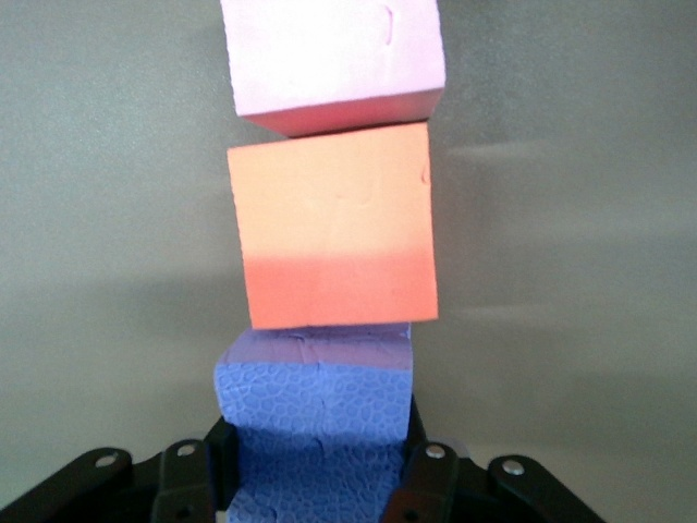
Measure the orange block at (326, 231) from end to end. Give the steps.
Physical size ~ 5.9 cm
Endpoints: (240, 241), (431, 220)
Size in pixels = sqrt((431 - 240)**2 + (241 - 220)**2) = 192 px
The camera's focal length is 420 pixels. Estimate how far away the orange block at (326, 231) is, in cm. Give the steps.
Distance = focal length * physical size / size in pixels = 420 * 5.9 / 192 = 12.9 cm
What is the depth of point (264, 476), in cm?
12.8
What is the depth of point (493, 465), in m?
0.108
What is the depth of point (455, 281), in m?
0.187
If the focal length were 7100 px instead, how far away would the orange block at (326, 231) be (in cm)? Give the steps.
Distance = focal length * physical size / size in pixels = 7100 * 5.9 / 192 = 218.2 cm
